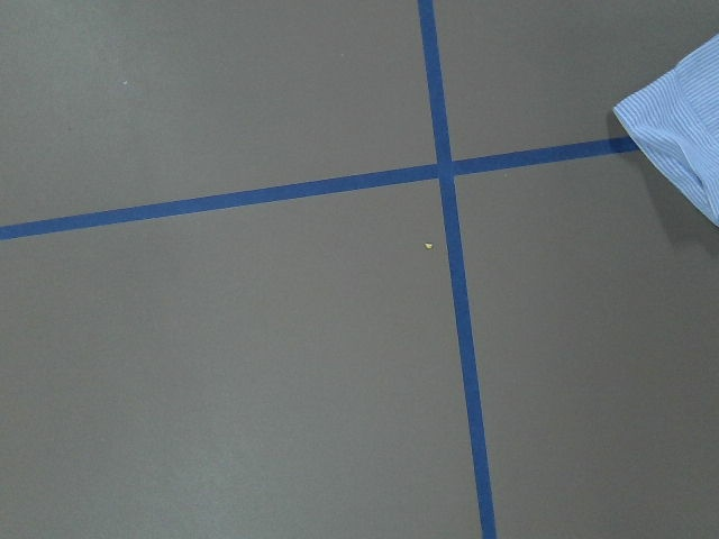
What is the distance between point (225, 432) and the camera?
38.3 cm

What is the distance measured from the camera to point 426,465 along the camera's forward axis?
1.208 feet

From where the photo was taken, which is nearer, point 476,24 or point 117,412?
point 476,24

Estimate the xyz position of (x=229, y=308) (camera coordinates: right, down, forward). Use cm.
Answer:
(-9.4, 2.6, 37.8)

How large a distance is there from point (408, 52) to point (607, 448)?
0.990 feet

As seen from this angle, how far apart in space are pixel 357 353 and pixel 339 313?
0.100ft

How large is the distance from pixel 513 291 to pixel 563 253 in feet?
0.135

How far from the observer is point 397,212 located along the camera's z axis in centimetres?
36.2

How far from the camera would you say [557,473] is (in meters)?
0.359

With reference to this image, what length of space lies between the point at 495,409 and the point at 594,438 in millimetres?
69

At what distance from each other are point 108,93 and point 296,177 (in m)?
0.153

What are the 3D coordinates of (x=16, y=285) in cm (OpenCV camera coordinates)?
(-26.1, 1.0, 39.5)

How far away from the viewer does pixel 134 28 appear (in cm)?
37.5

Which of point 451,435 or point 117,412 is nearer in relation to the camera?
point 451,435

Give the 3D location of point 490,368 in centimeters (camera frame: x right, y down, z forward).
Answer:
(9.0, 6.6, 36.1)

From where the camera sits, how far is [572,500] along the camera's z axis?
14.13 inches

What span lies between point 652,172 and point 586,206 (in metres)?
0.046

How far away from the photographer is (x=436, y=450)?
367 mm

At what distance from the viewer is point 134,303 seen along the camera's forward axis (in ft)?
1.267

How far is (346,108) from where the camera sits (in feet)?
1.187

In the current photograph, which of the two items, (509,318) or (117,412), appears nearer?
(509,318)
